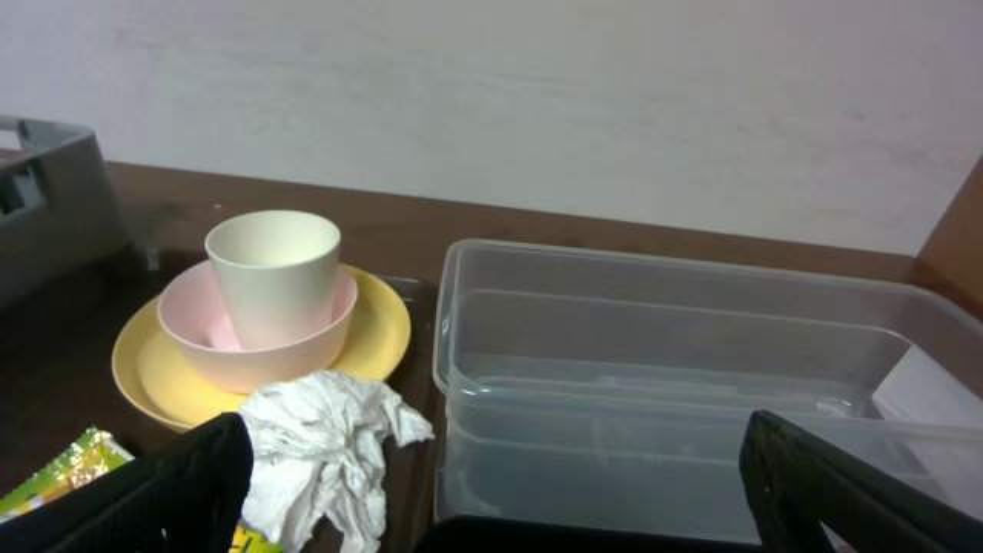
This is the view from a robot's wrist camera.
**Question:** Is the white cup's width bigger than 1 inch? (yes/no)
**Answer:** yes

